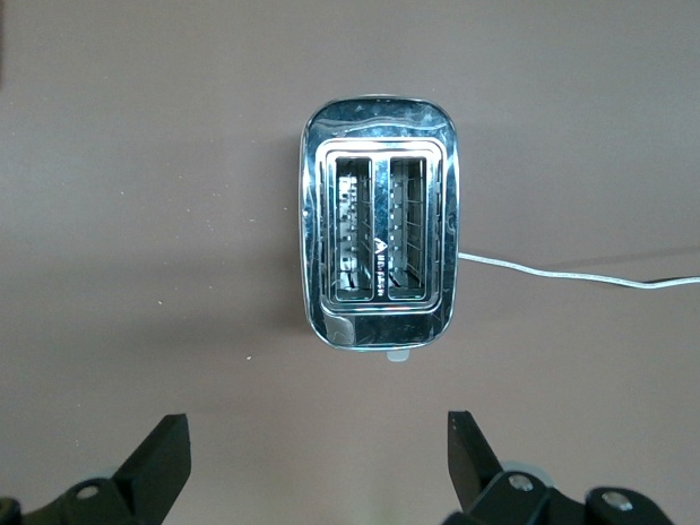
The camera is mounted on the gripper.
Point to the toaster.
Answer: <378, 235>
